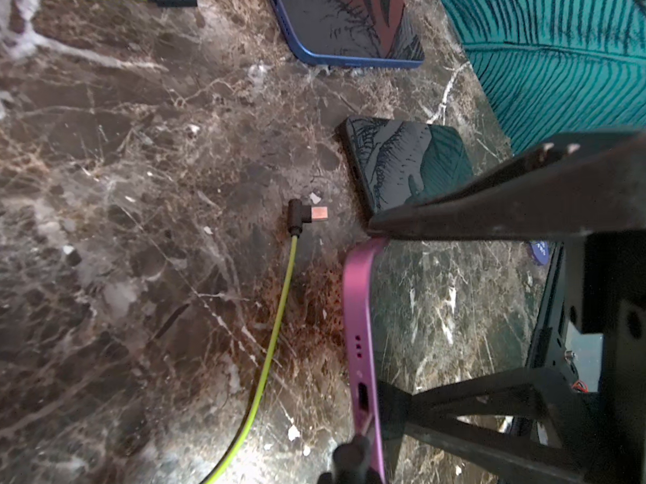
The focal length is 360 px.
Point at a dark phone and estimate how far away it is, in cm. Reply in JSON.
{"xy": [409, 158], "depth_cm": 26.6}
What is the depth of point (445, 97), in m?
0.345
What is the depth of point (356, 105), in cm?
24.9
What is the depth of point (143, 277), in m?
0.136
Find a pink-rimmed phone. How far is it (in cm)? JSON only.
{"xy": [356, 261], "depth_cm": 10.8}
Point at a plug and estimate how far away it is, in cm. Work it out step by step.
Location: (302, 212)
Edges: (287, 217), (327, 217)
Apparent size = 327 - 287 = 40 px
True size ~ 2.0 cm
Distance from the camera = focal length * true size / apparent size = 360 * 2.0 / 40 = 18.0 cm
